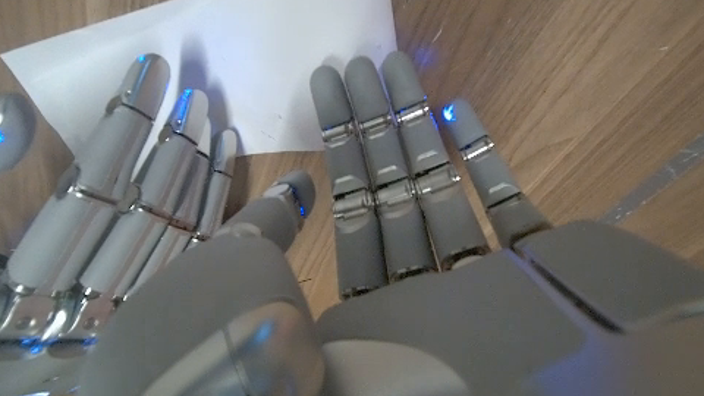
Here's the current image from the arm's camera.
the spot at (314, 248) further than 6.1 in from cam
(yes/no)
yes

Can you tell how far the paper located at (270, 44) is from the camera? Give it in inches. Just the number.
6.8

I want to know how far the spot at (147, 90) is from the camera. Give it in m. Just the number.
0.134

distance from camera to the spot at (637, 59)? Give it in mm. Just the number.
177

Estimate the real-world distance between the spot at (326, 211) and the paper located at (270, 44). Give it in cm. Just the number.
11.9

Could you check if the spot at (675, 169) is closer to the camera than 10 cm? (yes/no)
no

